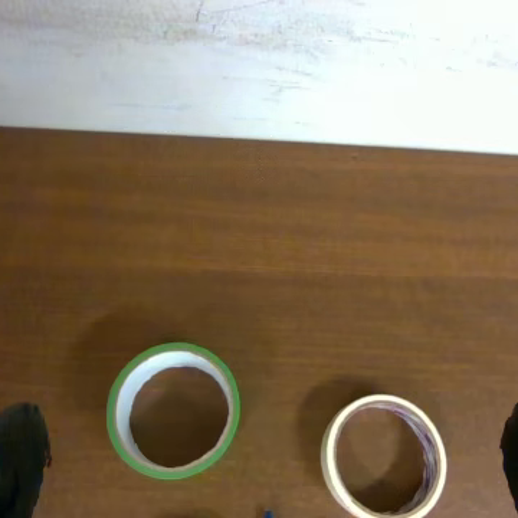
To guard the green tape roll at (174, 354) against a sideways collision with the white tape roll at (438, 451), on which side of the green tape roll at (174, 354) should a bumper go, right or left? right
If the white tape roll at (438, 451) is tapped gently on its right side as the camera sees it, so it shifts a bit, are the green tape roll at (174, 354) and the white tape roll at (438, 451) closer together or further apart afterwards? closer together
